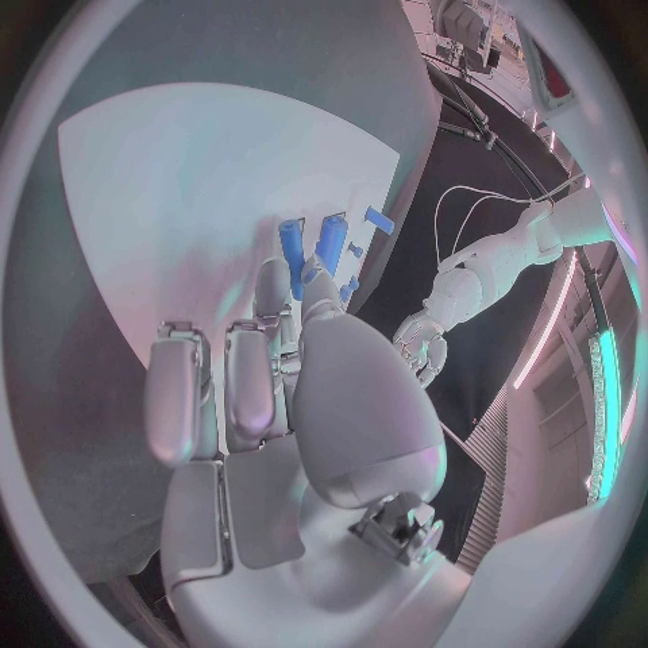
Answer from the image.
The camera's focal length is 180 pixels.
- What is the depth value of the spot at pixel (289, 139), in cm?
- 9.7 cm.
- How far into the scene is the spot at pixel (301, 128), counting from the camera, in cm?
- 9.9 cm.
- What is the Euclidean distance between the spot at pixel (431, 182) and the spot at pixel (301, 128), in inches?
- 27.6 in.
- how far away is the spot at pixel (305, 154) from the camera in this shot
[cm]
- 11.5 cm.
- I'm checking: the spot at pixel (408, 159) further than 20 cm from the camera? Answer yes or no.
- Yes.
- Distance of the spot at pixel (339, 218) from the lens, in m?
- 0.165 m.
